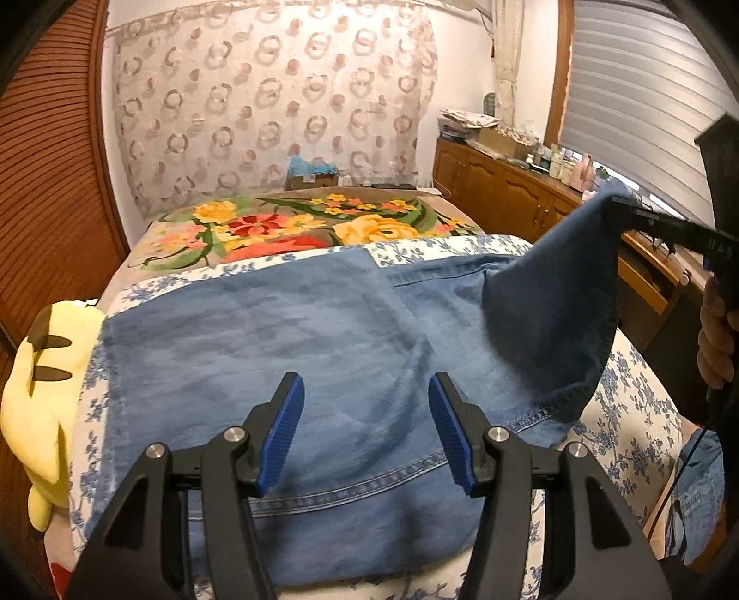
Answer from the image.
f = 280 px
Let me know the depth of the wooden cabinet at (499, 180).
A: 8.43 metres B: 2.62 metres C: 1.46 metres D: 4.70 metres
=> C: 1.46 metres
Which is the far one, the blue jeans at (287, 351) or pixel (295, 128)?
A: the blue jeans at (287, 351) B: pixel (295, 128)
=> B: pixel (295, 128)
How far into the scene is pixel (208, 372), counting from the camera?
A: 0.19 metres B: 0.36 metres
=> A: 0.19 metres
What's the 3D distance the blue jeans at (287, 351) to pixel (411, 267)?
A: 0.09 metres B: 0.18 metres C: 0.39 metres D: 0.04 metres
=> B: 0.18 metres
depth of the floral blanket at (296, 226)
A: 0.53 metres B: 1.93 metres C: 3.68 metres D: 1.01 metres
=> D: 1.01 metres
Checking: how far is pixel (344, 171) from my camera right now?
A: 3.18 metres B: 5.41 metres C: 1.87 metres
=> C: 1.87 metres
